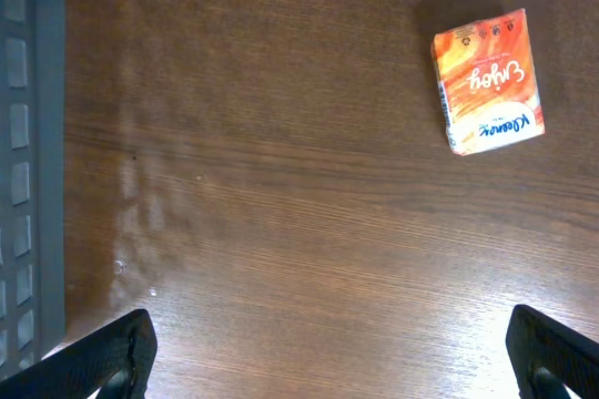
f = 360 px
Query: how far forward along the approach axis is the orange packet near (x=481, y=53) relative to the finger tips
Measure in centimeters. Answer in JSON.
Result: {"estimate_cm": 15.7}
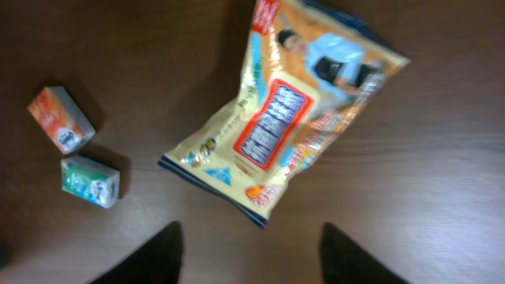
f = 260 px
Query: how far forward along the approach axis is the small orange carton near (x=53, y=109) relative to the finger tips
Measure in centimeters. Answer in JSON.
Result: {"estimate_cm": 23.0}
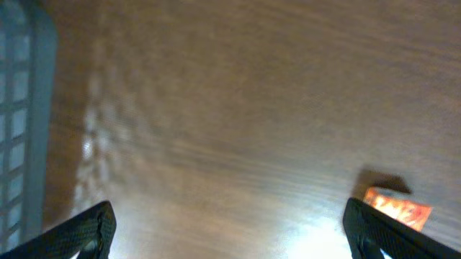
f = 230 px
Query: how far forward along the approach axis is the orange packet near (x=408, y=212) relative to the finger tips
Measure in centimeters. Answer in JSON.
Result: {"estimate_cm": 10.1}
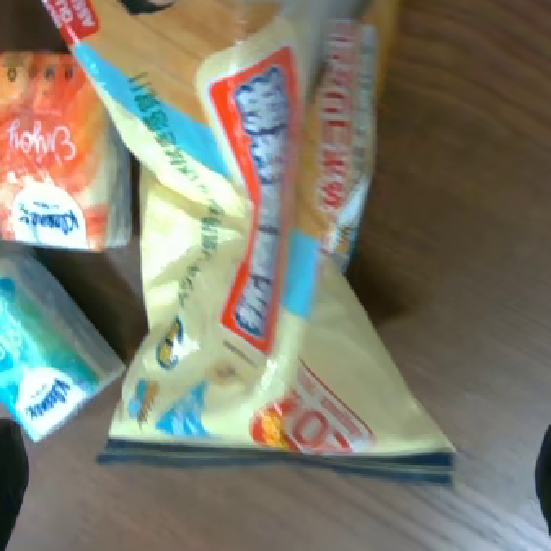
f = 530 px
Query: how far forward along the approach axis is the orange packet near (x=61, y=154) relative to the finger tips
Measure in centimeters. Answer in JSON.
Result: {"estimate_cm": 12.5}
